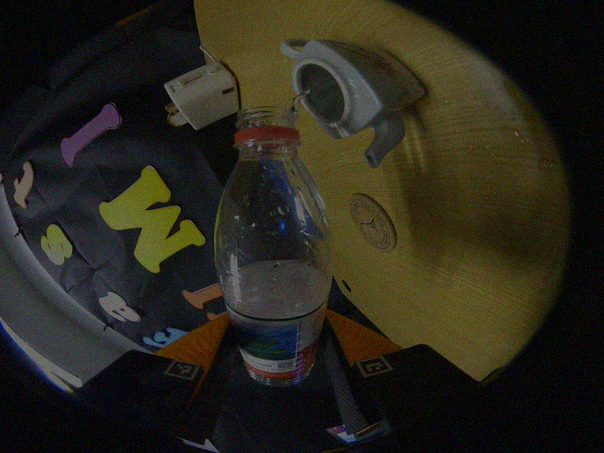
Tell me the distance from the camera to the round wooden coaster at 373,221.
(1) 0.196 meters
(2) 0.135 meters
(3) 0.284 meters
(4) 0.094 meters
3
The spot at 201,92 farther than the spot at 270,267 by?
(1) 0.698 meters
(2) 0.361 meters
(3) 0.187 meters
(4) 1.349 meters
3
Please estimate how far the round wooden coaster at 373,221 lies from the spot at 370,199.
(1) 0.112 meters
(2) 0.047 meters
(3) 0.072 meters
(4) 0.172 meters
2
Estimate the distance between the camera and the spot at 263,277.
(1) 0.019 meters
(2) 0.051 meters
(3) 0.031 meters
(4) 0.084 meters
4
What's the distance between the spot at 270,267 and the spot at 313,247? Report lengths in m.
0.021 meters.
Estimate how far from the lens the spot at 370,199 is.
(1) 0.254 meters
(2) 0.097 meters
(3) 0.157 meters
1
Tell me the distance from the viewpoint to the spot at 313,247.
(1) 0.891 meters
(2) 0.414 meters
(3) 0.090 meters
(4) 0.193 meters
3
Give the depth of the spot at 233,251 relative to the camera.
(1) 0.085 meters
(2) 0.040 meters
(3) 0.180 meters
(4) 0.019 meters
1
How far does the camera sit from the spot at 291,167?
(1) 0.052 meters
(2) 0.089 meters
2
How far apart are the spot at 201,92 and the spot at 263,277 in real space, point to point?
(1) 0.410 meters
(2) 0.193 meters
1
